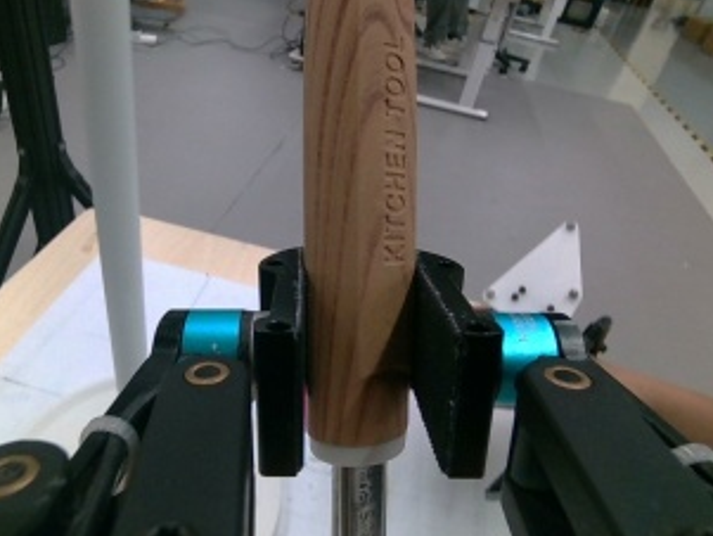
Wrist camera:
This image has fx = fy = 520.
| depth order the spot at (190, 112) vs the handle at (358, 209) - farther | the spot at (190, 112) |
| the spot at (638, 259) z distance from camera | 6.5 ft |
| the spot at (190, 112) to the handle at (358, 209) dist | 7.7 ft |
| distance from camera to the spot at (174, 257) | 2.0 ft |
